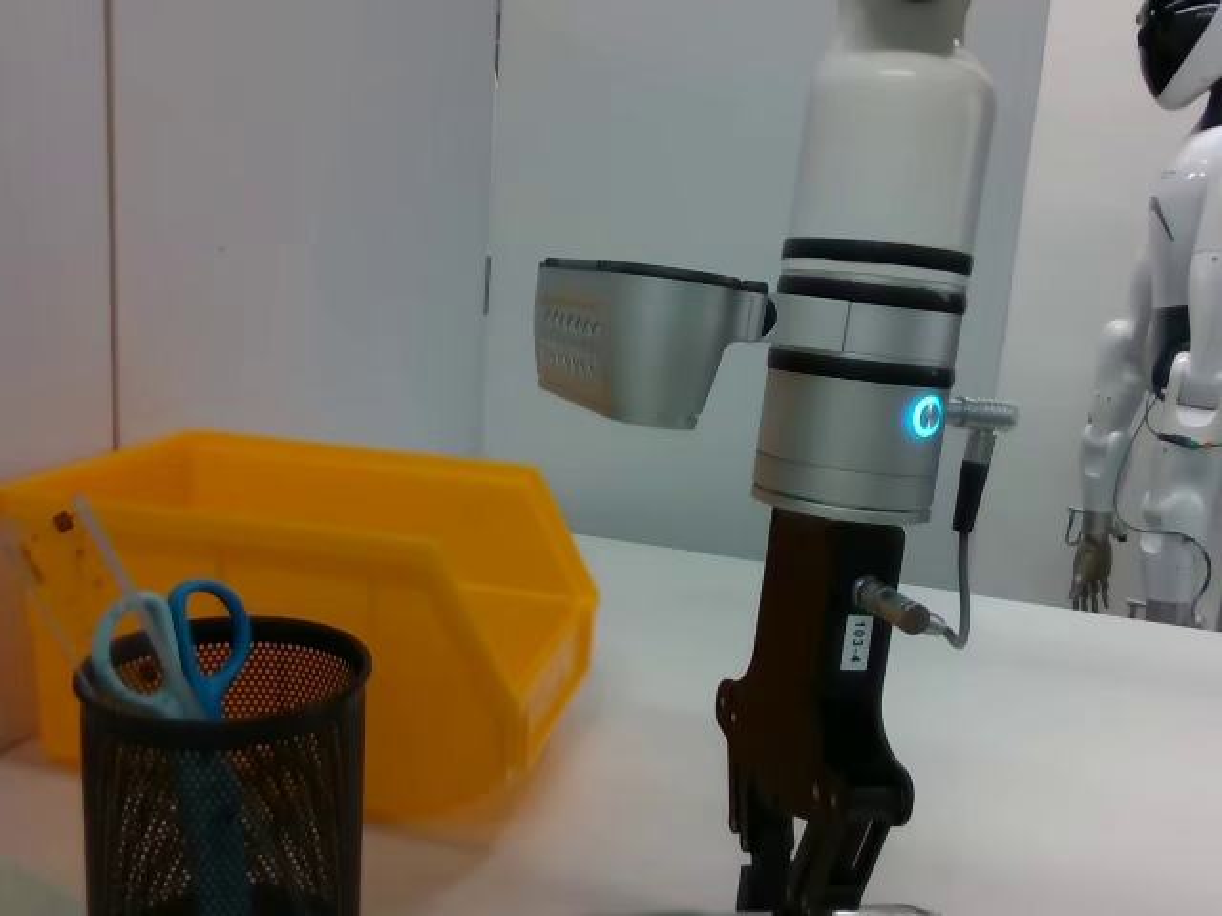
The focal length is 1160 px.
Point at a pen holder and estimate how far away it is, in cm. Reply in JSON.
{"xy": [214, 819], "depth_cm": 31.2}
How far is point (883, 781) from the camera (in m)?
0.321
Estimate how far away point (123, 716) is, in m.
0.306
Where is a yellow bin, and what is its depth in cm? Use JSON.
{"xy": [443, 562], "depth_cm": 41.9}
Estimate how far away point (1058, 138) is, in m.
2.387
